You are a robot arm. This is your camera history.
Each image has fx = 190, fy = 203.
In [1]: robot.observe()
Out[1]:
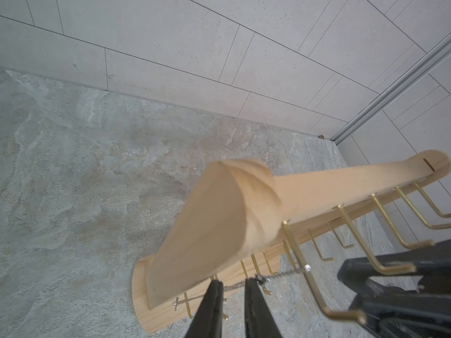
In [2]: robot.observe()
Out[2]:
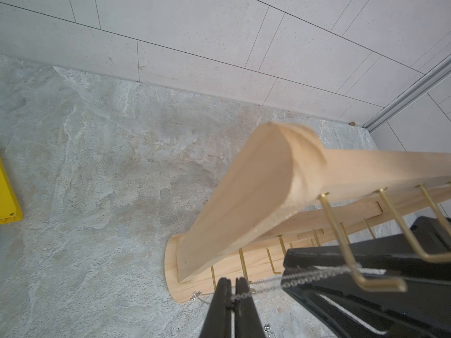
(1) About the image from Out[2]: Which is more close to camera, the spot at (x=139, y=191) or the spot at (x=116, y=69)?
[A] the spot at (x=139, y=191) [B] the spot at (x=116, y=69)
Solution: [A] the spot at (x=139, y=191)
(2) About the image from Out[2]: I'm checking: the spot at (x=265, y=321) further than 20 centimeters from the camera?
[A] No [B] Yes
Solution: [B] Yes
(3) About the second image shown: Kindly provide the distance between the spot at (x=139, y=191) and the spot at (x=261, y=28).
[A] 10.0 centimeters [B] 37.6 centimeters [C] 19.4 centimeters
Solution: [B] 37.6 centimeters
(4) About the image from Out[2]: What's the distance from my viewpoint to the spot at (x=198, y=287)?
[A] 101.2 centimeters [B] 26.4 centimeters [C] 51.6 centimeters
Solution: [B] 26.4 centimeters
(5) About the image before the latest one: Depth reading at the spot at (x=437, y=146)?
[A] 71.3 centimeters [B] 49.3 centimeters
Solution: [B] 49.3 centimeters
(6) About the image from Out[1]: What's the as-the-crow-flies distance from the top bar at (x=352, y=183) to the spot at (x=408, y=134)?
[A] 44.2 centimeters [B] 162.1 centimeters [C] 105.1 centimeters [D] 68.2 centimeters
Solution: [D] 68.2 centimeters
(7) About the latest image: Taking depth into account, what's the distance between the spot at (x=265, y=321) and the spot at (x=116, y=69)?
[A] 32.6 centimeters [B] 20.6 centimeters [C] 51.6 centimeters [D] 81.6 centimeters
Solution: [C] 51.6 centimeters
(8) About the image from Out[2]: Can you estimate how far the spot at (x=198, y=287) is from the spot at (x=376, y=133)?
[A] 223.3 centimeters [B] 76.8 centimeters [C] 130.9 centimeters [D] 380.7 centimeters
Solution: [B] 76.8 centimeters
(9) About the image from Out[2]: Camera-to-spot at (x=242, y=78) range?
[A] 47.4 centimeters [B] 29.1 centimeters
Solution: [A] 47.4 centimeters
